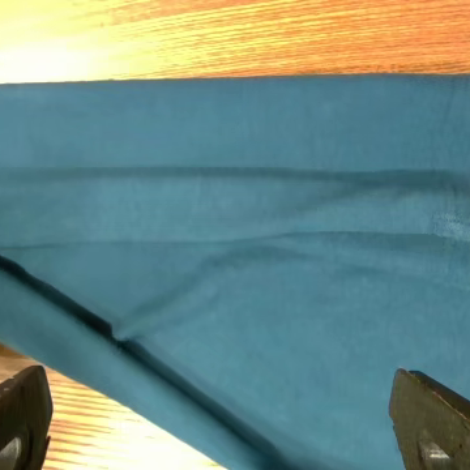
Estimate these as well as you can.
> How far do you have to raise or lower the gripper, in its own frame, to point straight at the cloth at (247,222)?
1.7 inches down
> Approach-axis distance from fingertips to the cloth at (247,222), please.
7.8 inches
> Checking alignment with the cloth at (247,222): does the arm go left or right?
Right
